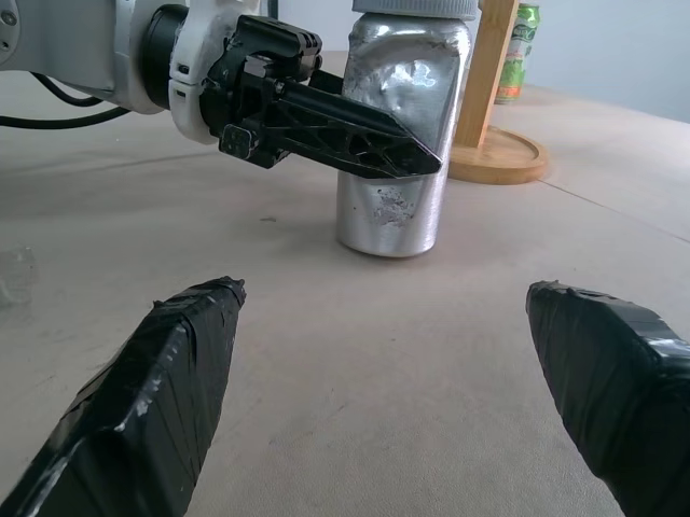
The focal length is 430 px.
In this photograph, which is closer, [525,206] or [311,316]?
[311,316]

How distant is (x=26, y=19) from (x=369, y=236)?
0.165m

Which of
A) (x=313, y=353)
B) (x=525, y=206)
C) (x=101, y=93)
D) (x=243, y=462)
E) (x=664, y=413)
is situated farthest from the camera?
(x=525, y=206)

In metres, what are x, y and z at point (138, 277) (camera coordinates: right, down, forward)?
(-0.085, 0.008, 0.179)

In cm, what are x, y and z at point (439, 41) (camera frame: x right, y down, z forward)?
(3.8, -8.3, 16.0)

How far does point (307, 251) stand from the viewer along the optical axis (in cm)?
20.8

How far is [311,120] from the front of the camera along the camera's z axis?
6.37 inches

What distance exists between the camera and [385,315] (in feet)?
0.570

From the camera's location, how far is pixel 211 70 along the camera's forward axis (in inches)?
6.59

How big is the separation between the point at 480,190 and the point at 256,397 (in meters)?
0.224

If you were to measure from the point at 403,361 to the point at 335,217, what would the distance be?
0.356ft

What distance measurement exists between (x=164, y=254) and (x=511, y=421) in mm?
157

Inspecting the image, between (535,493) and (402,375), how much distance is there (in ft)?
0.170

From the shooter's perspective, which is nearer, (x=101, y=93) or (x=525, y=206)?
(x=101, y=93)

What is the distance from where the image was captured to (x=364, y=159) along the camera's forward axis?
0.555 ft

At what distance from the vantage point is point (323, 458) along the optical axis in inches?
4.71

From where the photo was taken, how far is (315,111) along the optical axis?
0.523 feet

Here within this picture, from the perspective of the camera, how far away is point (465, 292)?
0.191 metres

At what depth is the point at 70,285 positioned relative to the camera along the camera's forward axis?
0.561 ft

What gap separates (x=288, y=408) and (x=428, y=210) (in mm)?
112

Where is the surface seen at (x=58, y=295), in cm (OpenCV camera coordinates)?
(-11.1, 1.5, 16.6)

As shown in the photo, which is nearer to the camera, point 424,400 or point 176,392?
point 176,392

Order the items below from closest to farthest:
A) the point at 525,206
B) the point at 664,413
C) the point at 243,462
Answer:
the point at 664,413
the point at 243,462
the point at 525,206
